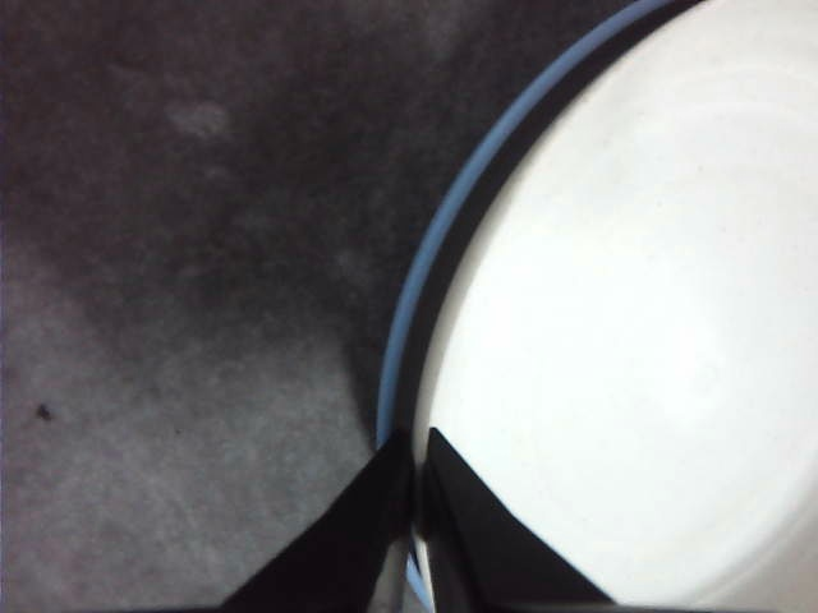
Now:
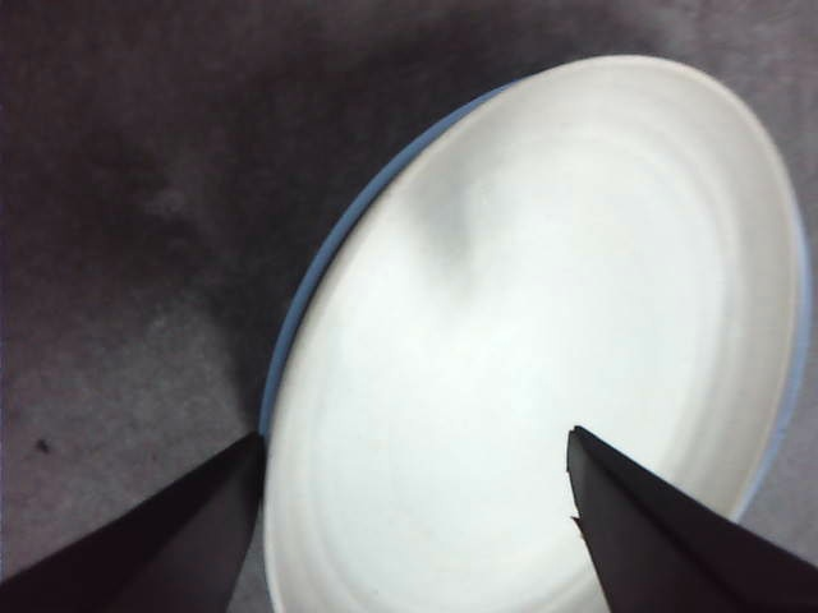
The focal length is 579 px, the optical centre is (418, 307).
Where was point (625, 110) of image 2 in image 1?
[765, 40]
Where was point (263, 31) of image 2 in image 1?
out of view
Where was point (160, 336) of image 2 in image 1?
[190, 286]
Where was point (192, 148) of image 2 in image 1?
[240, 51]
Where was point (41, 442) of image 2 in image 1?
[42, 408]
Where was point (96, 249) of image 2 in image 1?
[117, 173]
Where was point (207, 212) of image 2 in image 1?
[255, 136]
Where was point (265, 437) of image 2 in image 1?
on the gripper
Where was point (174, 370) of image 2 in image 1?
[205, 329]
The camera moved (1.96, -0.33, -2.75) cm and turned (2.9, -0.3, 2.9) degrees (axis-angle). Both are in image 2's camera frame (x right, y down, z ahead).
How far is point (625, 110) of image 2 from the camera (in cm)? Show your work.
Same point in image 1: (765, 40)
Lens distortion: small
With the camera's turn undone = (765, 40) rotated by (-2.9, 0.3, -2.9) degrees = (748, 57)
Parallax in x = 748 − 625 = 123 px
Pixels from centre = 748 − 418 = 330 px
Depth = (focal length × move right − pixels from centre × move ahead) ÷ parallax = (579 × 1.96 − 330 × (-2.75)) ÷ 123 = (1134.84 − (-907.5)) ÷ 123 = 2042.34 ÷ 123 = 16.6 cm
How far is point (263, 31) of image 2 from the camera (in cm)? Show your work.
Same point in image 1: out of view, so can't triangulate
Depth by eye ≈ 14.5 cm
